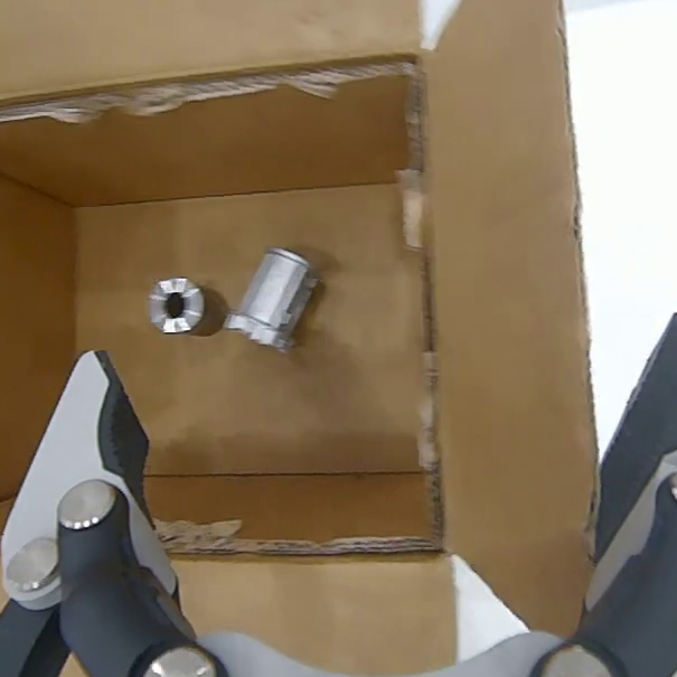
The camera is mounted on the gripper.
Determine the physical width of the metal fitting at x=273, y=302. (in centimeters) Something like 3.9 cm.
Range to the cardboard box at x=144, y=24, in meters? 0.259 m, roughly.
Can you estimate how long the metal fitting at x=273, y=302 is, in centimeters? About 6.5 cm, I think.
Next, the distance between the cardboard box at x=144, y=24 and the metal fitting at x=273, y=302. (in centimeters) It comes to 17.9 cm.
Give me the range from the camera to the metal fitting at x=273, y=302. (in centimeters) Depth: 36.5 cm.
